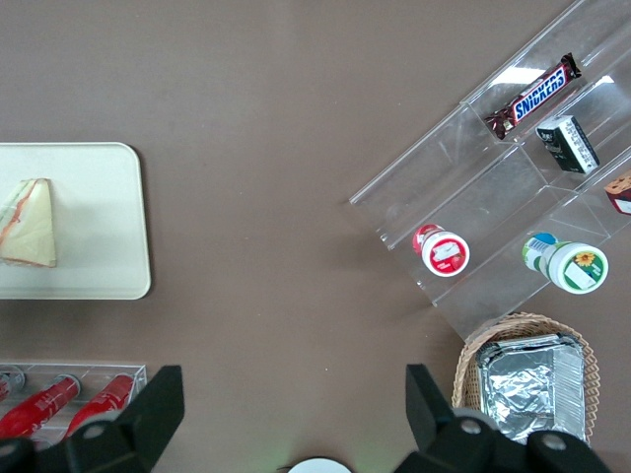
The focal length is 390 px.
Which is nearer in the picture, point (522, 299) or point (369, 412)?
point (522, 299)

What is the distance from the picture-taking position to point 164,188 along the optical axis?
60.7 centimetres

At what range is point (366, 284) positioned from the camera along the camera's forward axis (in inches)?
24.72

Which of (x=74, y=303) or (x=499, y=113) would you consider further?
(x=74, y=303)

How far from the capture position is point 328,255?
24.42 inches

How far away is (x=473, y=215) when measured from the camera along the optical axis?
23.70 inches

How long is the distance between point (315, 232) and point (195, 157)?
0.706 feet

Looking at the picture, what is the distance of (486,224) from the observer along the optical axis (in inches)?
23.79

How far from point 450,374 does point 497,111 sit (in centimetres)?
42.6

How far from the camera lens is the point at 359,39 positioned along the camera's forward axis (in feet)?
1.821

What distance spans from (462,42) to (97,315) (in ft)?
2.328

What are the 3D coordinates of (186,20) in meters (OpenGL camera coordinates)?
(-0.191, 0.303, -0.559)

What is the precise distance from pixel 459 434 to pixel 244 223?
1.786 feet

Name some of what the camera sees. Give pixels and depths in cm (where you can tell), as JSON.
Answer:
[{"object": "tray", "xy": [100, 217], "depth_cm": 61.8}, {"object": "sandwich", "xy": [31, 225]}]

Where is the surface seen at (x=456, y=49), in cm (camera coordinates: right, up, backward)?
(19.1, 26.0, -55.5)

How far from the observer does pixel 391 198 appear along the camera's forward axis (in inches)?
23.61

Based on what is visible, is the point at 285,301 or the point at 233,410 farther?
the point at 233,410

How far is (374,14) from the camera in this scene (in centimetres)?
54.9
